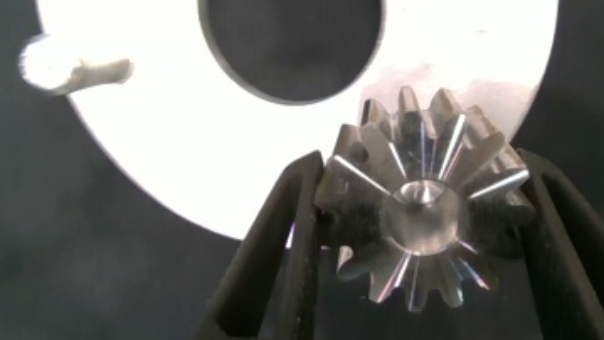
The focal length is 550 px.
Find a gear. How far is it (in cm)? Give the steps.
Position in the image: (419, 199)
Edges: (334, 157), (505, 244)
Size in pixels = √((505 − 334)² + (244 − 157)²) = 192 px
Actual size ≈ 3.7 cm
Depth = focal length × actual size / size in pixels = 550 × 3.7 / 192 = 10.6 cm
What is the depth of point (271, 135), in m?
0.155
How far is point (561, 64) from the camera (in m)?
0.150
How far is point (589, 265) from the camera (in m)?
0.094
